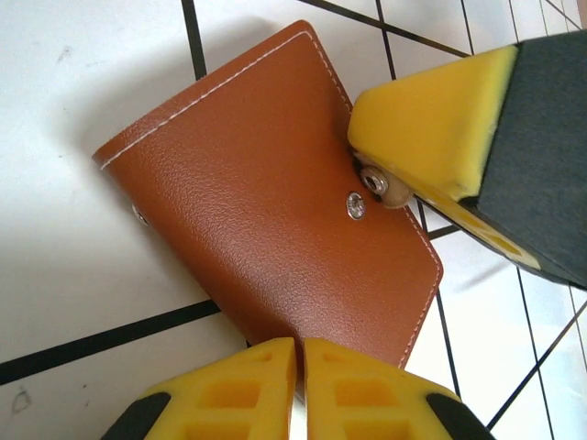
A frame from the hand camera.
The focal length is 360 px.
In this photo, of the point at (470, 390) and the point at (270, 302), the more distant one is the point at (470, 390).
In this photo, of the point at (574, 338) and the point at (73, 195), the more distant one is the point at (574, 338).
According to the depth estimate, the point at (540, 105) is 7.5 cm from the camera.
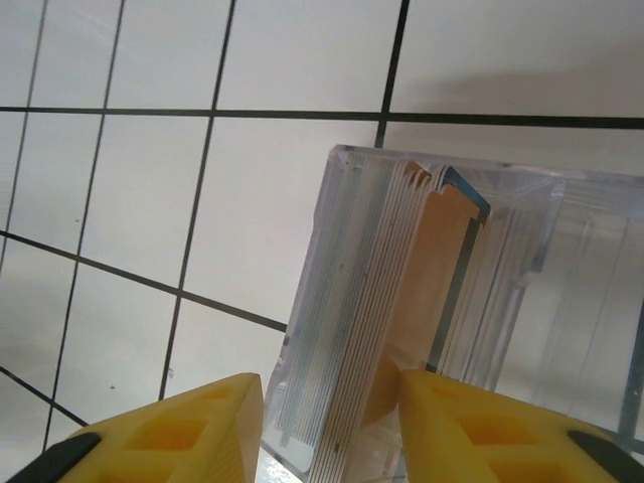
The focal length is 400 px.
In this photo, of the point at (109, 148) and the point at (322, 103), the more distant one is the point at (109, 148).
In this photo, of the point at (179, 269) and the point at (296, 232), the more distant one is the point at (179, 269).
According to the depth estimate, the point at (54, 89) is 29.4 cm from the camera.
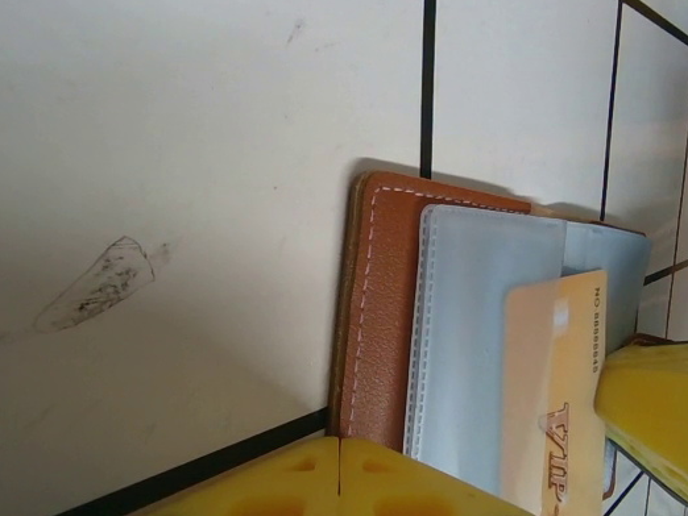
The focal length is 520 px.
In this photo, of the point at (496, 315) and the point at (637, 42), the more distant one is the point at (637, 42).
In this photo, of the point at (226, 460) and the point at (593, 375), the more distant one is the point at (593, 375).
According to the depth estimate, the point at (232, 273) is 7.6 cm from the camera.
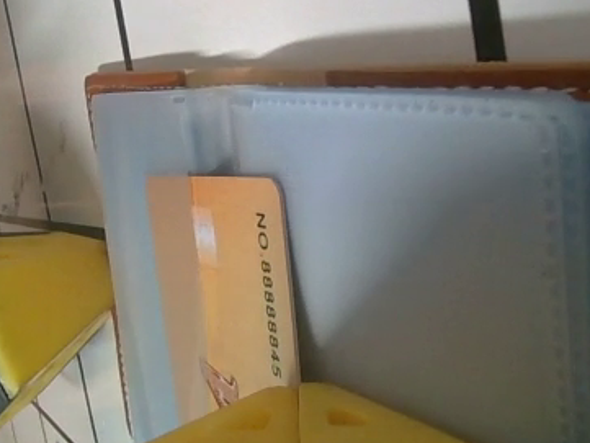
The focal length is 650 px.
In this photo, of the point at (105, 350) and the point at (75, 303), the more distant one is the point at (105, 350).
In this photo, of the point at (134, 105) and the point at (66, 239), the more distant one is the point at (66, 239).
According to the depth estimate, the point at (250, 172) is 9.9 cm from the camera.
